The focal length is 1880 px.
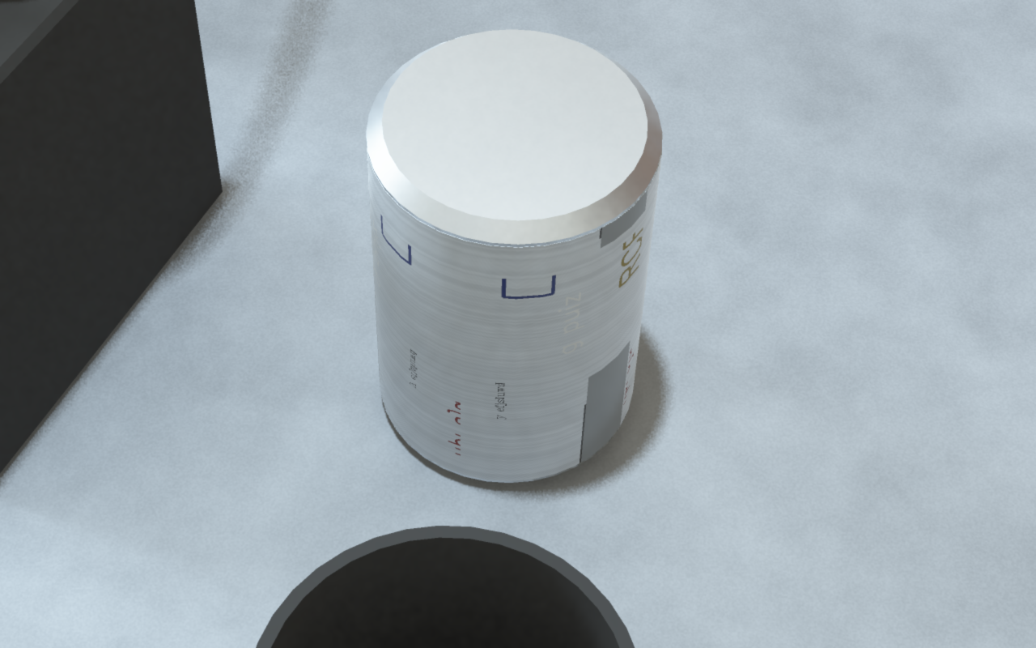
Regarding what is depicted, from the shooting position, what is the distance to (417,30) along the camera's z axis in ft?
2.115

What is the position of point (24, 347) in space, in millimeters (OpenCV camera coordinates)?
(-135, 7, 513)

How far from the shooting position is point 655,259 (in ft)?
1.913

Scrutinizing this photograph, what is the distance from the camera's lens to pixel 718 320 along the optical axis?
22.39 inches

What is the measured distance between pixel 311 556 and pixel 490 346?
3.33 inches

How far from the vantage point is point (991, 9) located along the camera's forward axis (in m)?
0.659

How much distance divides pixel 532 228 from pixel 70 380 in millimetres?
170

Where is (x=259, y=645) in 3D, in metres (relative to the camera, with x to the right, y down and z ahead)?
(-0.052, 0.065, 0.380)

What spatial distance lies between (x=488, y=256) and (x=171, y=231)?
15.6cm

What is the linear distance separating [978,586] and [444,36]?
26.2 cm

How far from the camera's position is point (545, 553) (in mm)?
395

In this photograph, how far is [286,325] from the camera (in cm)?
56.3

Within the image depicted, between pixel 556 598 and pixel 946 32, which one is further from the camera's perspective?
pixel 946 32

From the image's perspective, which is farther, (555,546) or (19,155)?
(555,546)

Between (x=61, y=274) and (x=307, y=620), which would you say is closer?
(x=307, y=620)

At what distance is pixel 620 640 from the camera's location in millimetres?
383

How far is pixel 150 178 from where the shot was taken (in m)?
0.545
